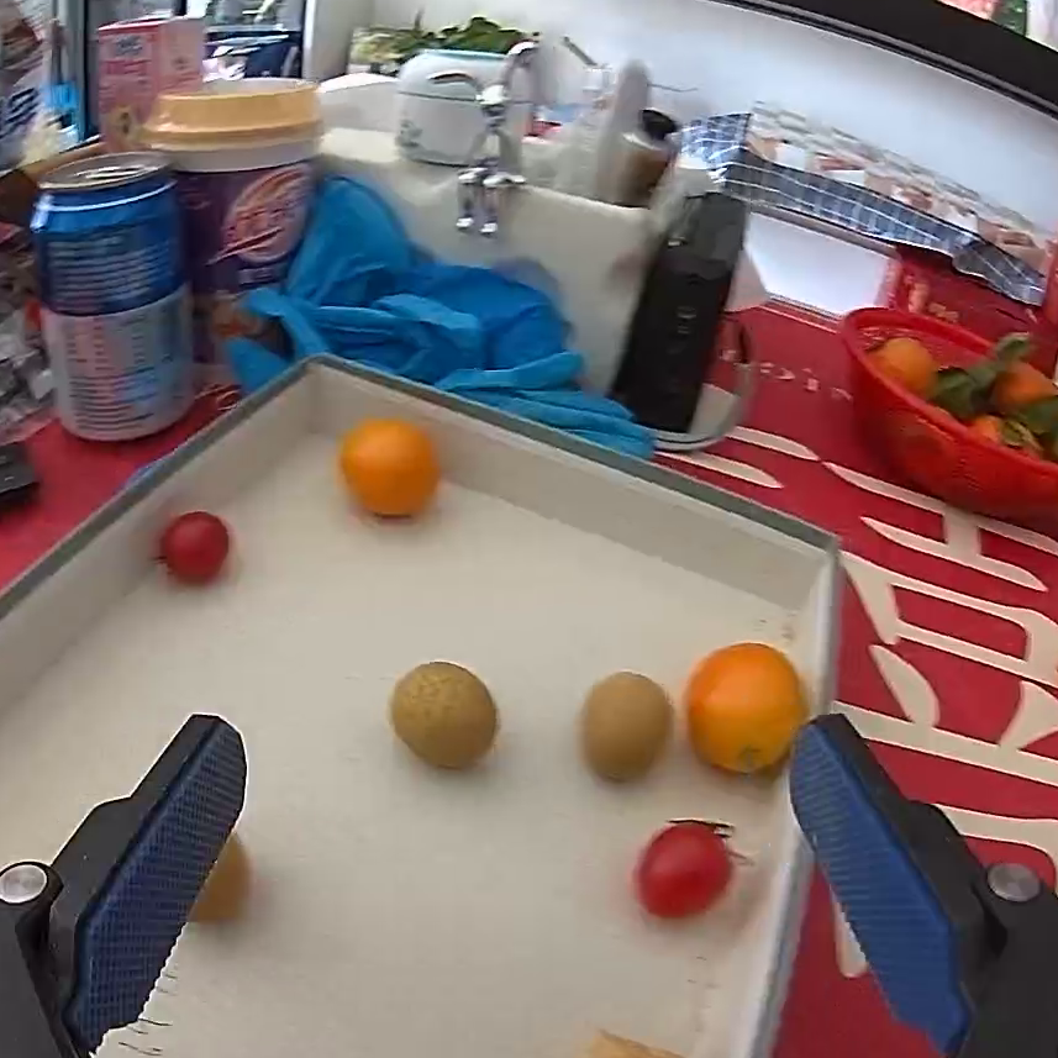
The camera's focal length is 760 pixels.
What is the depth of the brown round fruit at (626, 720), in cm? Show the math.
True size ≈ 2.9 cm
Edges: (607, 780), (641, 675)
Apparent size = √((641 − 607)² + (780 − 675)²) = 110 px
Distance from the camera = focal length × true size ÷ apparent size = 760 × 2.9 ÷ 110 = 20.0 cm
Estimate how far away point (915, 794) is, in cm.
20.3
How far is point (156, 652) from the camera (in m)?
0.204
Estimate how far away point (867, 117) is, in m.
1.519
